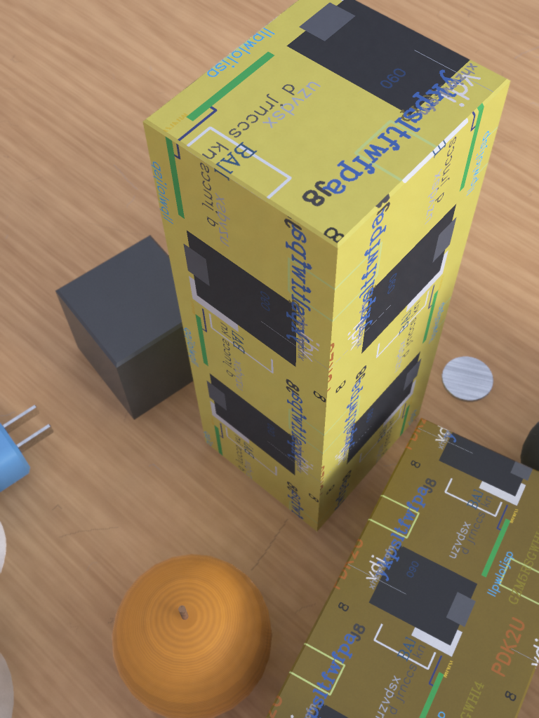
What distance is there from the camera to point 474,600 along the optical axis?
1.006ft

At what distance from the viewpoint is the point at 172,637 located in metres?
0.31

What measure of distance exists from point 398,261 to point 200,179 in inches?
2.49

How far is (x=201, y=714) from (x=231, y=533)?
0.286 ft

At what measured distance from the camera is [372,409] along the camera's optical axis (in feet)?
1.10

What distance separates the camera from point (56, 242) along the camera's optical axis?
1.555ft

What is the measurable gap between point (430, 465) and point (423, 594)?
0.05 meters

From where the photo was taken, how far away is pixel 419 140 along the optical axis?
230mm

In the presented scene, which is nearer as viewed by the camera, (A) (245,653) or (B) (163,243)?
(A) (245,653)

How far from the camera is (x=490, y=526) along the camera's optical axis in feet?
1.05

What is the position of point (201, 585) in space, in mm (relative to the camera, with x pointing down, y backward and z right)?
(83, -320, -25)

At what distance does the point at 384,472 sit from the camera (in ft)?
1.31

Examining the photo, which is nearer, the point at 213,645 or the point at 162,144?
the point at 162,144

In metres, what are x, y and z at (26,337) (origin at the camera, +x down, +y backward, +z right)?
(-0.011, -0.443, -0.123)

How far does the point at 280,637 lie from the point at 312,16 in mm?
242

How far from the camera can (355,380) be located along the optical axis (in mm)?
294

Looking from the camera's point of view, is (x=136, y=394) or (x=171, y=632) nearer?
(x=171, y=632)

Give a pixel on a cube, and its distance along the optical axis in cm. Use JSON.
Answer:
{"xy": [130, 325], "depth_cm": 38.3}
